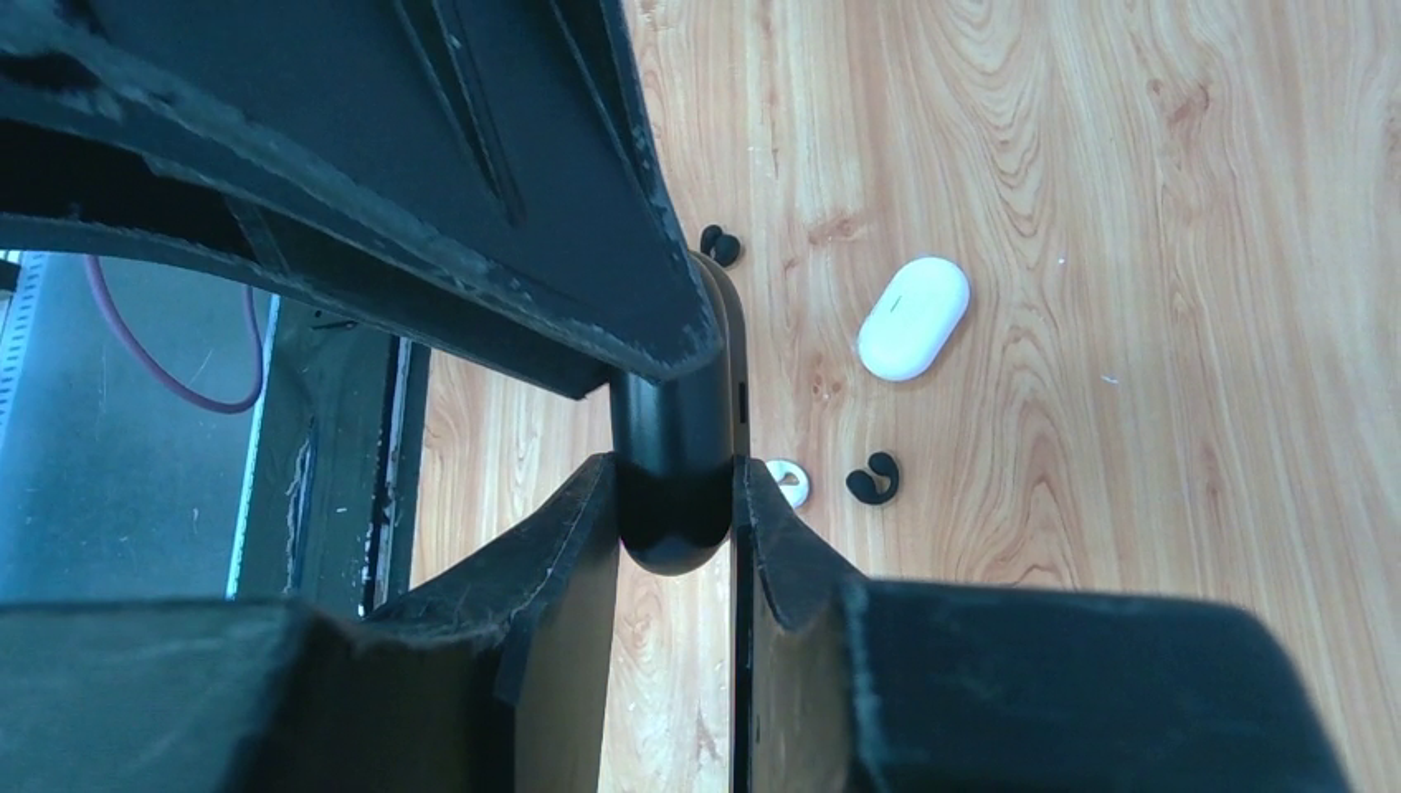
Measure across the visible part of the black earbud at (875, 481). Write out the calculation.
Physical size ≈ 2.7 cm
Edge pixels: (856, 498), (896, 464)
Apparent size = √((896 − 856)² + (498 − 464)²) = 52 px
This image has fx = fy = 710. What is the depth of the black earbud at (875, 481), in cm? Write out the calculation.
Depth = focal length × physical size ÷ apparent size = 710 × 2.7 ÷ 52 = 36.9 cm
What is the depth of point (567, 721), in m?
0.092
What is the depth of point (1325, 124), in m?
0.325
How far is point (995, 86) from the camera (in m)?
0.389
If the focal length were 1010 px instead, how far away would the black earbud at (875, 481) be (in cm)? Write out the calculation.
Depth = focal length × physical size ÷ apparent size = 1010 × 2.7 ÷ 52 = 52.4 cm
